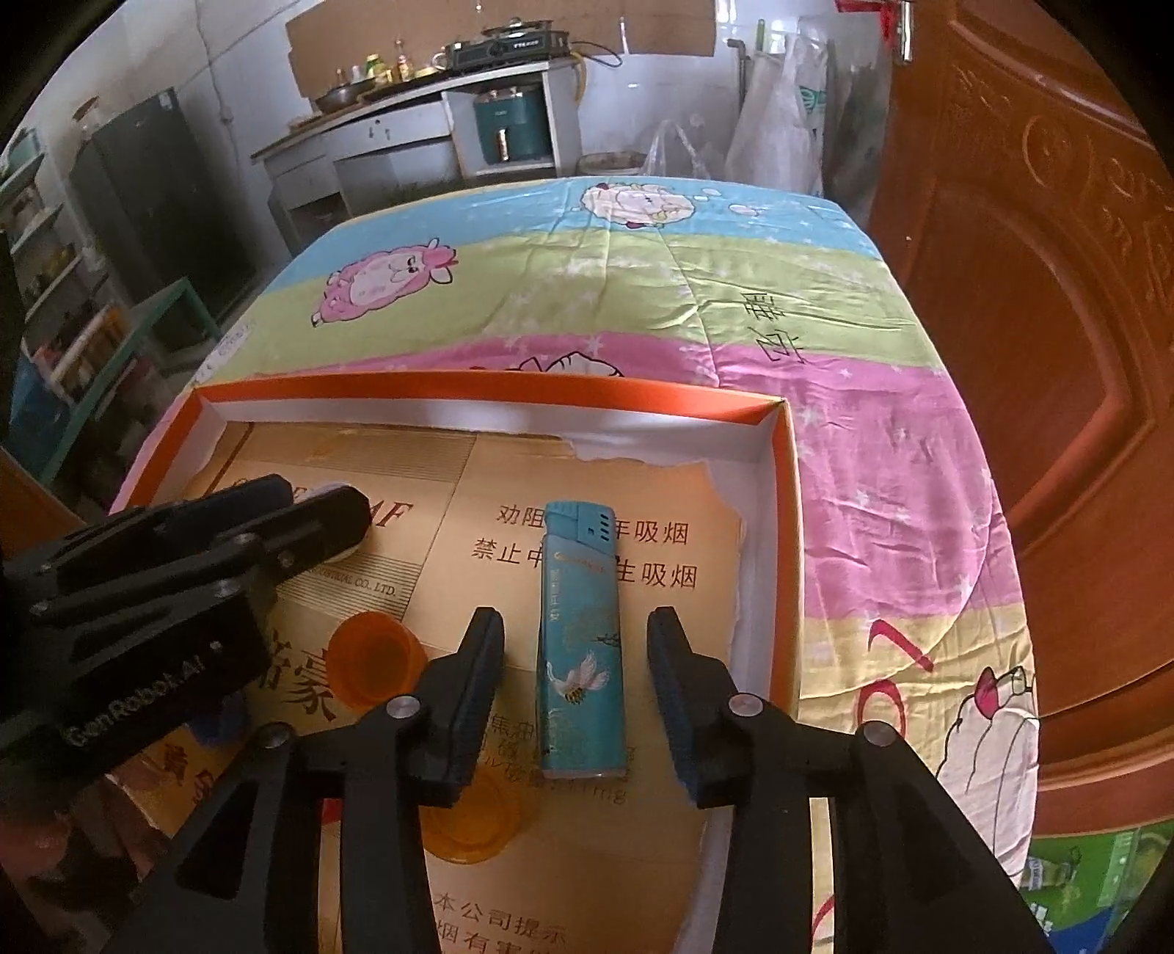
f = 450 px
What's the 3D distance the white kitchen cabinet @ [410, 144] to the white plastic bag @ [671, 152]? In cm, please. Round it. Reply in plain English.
As the crow flies, the white kitchen cabinet @ [410, 144] to the white plastic bag @ [671, 152] is 104 centimetres.

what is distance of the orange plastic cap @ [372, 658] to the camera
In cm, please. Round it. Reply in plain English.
The estimated depth of the orange plastic cap @ [372, 658] from the camera is 12 centimetres.

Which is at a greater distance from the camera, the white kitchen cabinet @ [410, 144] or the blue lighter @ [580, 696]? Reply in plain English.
Comparing how far the white kitchen cabinet @ [410, 144] and the blue lighter @ [580, 696] are from the camera, the farther is the white kitchen cabinet.

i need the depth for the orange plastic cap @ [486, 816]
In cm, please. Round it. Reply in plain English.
The range from the camera to the orange plastic cap @ [486, 816] is 9 centimetres.

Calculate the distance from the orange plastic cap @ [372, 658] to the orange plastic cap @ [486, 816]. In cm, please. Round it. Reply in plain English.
The direct distance between the orange plastic cap @ [372, 658] and the orange plastic cap @ [486, 816] works out to 6 centimetres.

